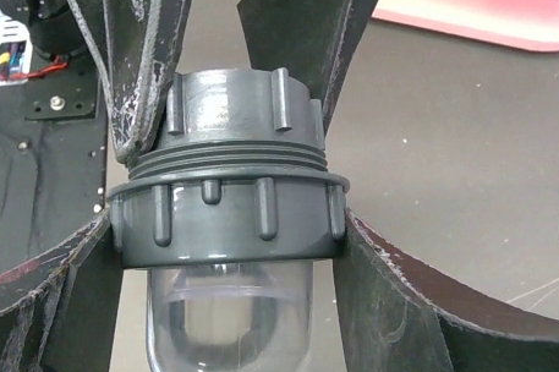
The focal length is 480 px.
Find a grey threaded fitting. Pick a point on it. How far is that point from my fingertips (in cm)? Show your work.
Where the fingertips would meet: pixel (232, 219), depth ≈ 14.9 cm
Grey threaded fitting: pixel (233, 186), depth ≈ 11.2 cm
Ahead = object depth - fingertip depth = 11.2 - 14.9 = -3.7 cm
Right of the fingertips ≈ 0.1 cm
Down from the fingertips ≈ -1.3 cm
Total distance = √(ahead² + right² + down²) = √((-3.7)² + 0.1² + (-1.3)²) = 3.9 cm
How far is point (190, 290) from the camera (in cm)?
11.8
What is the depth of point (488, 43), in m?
0.51
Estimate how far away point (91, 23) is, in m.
0.14
